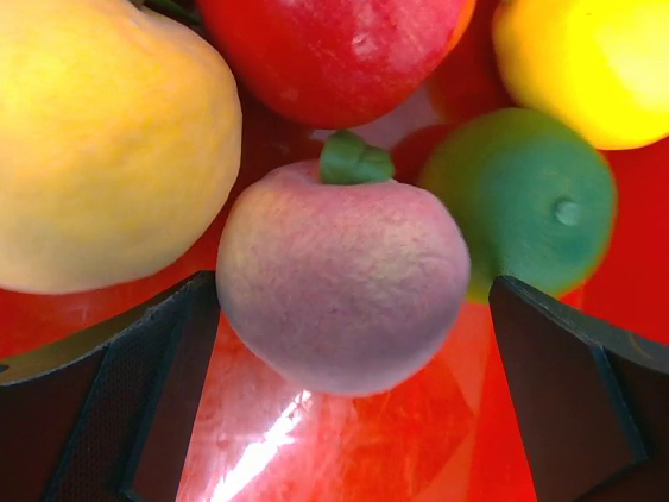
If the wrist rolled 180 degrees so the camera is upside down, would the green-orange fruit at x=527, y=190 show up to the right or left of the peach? Left.
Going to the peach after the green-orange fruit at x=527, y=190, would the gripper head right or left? Left.
